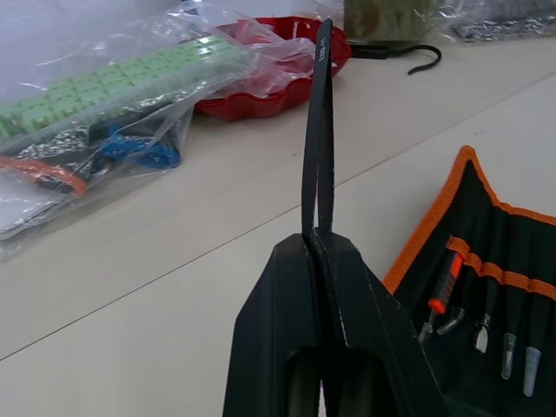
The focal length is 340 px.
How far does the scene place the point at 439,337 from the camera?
190mm

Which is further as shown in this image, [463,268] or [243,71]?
[243,71]

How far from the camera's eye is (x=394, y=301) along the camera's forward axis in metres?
0.066

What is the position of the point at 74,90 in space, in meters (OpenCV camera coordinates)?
(-0.227, -0.129, 0.374)

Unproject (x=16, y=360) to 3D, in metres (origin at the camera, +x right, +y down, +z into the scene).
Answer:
(-0.177, 0.104, 0.227)

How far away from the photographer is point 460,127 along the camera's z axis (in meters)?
0.337

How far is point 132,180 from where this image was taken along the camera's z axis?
0.330m

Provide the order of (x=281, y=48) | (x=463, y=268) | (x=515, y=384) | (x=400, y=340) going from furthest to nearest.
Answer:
(x=281, y=48)
(x=463, y=268)
(x=515, y=384)
(x=400, y=340)

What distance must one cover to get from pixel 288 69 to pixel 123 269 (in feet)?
0.892

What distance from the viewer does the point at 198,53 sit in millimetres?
391

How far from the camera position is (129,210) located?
1.066 ft

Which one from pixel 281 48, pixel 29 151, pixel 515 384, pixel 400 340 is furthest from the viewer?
pixel 281 48

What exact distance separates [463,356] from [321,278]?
0.156m

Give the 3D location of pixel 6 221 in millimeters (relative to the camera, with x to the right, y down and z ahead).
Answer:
(-230, 13, 283)

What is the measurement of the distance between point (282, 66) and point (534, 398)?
1.166ft

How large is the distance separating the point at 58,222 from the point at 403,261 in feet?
1.014

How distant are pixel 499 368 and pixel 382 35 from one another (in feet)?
1.345

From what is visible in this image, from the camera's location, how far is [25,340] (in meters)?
0.237

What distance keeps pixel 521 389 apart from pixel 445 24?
41.7 centimetres

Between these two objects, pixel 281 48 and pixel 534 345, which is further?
pixel 281 48

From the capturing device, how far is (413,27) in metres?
0.428

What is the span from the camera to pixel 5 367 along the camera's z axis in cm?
22.4

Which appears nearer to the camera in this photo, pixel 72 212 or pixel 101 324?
pixel 101 324
